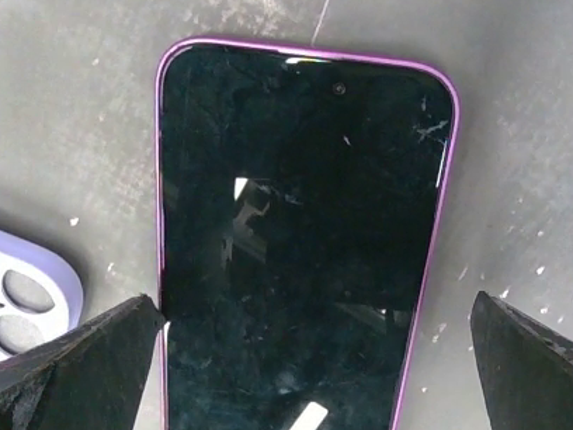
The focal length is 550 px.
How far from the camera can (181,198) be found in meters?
0.139

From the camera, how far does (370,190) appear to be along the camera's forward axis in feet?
0.439

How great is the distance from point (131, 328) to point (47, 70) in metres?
0.065

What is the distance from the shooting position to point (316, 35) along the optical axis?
130 millimetres

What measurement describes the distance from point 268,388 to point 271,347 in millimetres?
14

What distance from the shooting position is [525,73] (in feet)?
0.424

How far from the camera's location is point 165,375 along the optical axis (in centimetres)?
16.0

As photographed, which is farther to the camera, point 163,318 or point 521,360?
point 163,318

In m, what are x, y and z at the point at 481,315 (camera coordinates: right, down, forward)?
(0.051, 0.026, 0.139)

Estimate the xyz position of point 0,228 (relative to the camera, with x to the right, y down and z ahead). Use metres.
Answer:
(-0.078, 0.004, 0.155)

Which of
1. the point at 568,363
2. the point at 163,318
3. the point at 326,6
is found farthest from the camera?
the point at 163,318

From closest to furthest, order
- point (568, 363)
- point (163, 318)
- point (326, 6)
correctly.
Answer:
point (568, 363)
point (326, 6)
point (163, 318)

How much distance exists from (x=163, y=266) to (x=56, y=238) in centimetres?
3.2

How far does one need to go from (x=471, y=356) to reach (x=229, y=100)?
102 mm

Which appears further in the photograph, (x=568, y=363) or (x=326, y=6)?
(x=326, y=6)

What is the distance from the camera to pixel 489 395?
0.130 m

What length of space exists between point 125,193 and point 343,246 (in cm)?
5.9

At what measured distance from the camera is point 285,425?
163 millimetres

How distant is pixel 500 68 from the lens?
12.9 centimetres

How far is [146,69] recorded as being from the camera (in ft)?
0.446

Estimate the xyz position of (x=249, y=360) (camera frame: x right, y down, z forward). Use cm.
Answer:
(-1.0, 4.1, 15.6)

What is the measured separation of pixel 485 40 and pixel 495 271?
62 millimetres

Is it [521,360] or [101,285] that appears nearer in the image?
[521,360]
